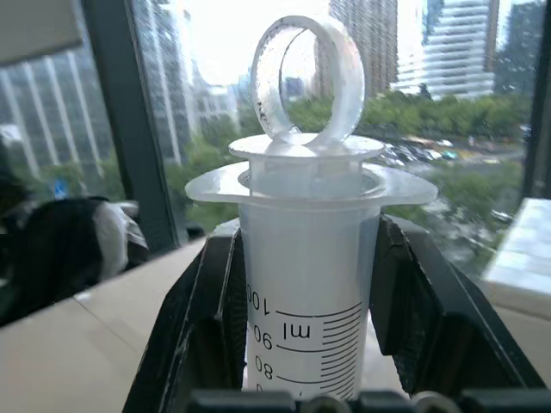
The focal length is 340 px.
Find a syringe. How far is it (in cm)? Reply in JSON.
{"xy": [306, 194], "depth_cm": 7.4}
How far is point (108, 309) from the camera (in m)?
0.501
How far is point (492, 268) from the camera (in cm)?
25.1
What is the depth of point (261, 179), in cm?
7.6
